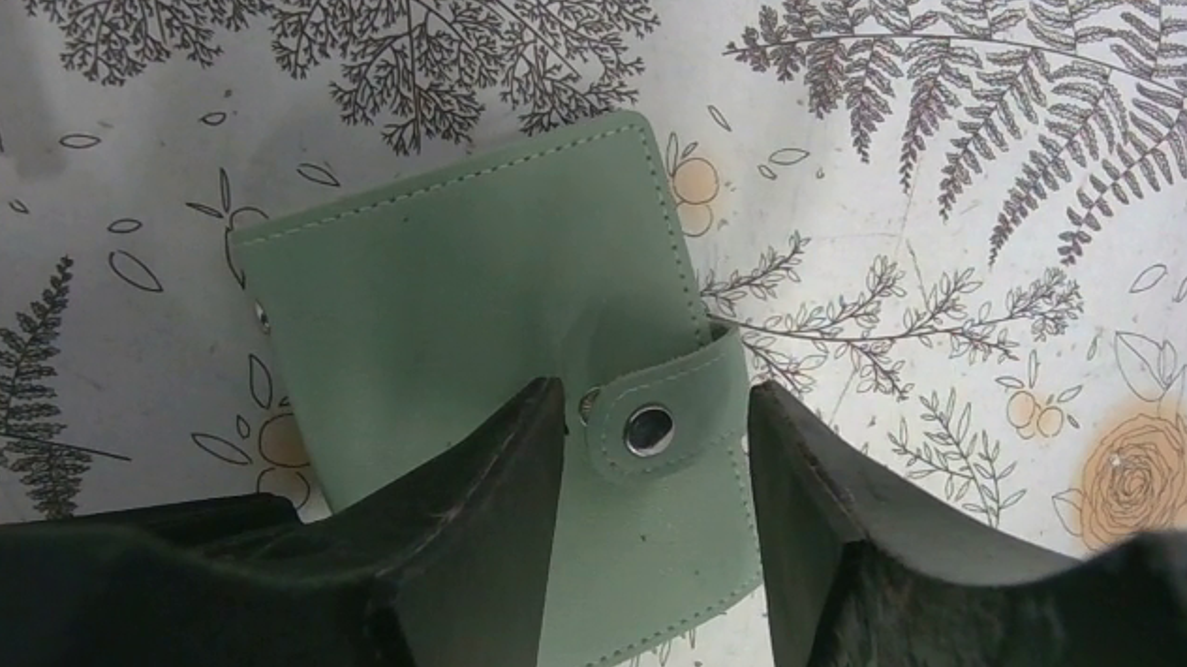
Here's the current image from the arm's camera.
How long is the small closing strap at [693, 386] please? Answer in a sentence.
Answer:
The real-world length of the small closing strap at [693, 386] comes to approximately 0.036 m.
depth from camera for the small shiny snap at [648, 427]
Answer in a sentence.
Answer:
The z-distance from the camera to the small shiny snap at [648, 427] is 0.153 m.
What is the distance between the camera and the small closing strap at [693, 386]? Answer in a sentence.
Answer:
The distance between the lens and the small closing strap at [693, 386] is 0.155 m.
